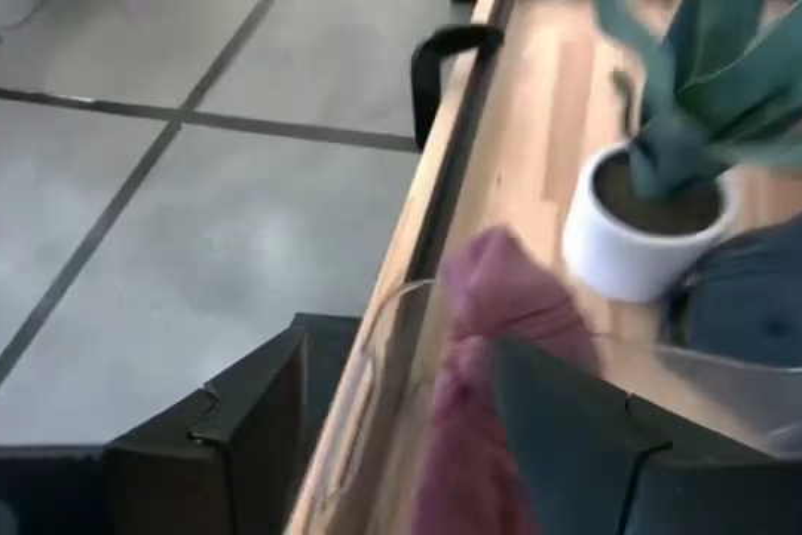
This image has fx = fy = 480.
Is 6 centimetres more than the distance from the fingertips to the cloth at (x=510, y=299)? Return a boolean. false
